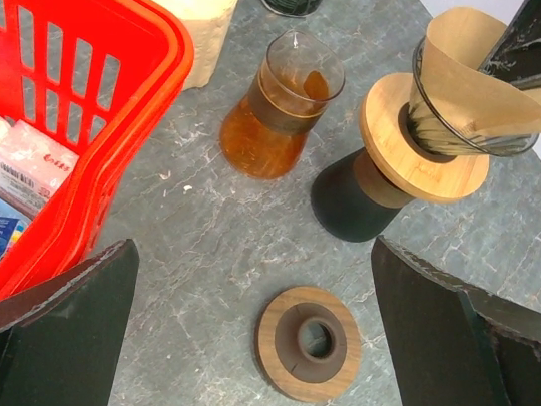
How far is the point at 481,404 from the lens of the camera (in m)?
0.079

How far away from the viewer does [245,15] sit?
545 millimetres

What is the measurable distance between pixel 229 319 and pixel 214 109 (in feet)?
0.733

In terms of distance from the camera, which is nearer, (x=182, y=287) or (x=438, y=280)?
(x=438, y=280)

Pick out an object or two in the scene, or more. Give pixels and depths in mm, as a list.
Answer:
- red basket [129, 45]: 193 mm
- pale pink pack [34, 160]: 259 mm

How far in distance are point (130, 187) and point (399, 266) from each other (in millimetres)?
327

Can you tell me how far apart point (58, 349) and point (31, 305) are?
1.1cm

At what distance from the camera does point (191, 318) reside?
0.373m

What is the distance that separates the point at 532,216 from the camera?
0.576m

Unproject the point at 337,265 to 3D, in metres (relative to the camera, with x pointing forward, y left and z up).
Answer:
(0.444, -0.068, -0.063)

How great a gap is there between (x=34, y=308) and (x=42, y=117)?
210 millimetres

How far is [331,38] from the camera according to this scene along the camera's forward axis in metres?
0.582

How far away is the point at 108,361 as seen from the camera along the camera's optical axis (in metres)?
0.118

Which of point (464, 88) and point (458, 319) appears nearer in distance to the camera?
point (458, 319)

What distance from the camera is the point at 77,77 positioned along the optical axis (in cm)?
42.9

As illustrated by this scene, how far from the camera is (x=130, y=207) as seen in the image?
394 mm

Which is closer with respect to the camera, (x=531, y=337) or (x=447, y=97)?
(x=531, y=337)

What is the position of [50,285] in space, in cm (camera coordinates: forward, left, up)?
(9.9, 5.1, -1.9)
